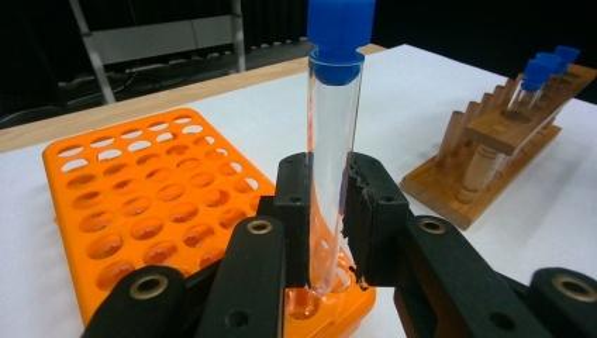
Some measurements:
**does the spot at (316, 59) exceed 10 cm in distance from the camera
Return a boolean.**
False

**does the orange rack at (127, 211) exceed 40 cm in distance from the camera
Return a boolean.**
False

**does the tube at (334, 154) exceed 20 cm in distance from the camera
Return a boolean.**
False

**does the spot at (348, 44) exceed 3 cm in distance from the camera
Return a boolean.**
True

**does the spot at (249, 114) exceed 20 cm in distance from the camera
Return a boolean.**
True

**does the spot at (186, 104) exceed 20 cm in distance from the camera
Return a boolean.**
True

